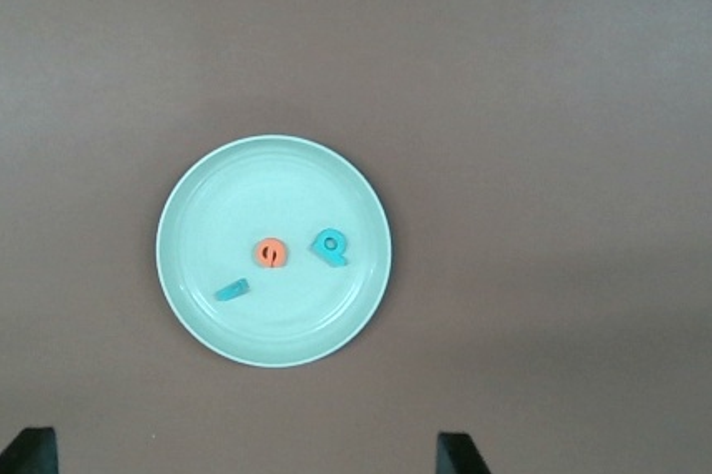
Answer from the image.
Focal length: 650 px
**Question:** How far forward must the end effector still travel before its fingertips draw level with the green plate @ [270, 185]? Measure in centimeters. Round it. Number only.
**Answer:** 40

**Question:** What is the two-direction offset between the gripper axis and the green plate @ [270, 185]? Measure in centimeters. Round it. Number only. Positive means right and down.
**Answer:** [-1, -4]

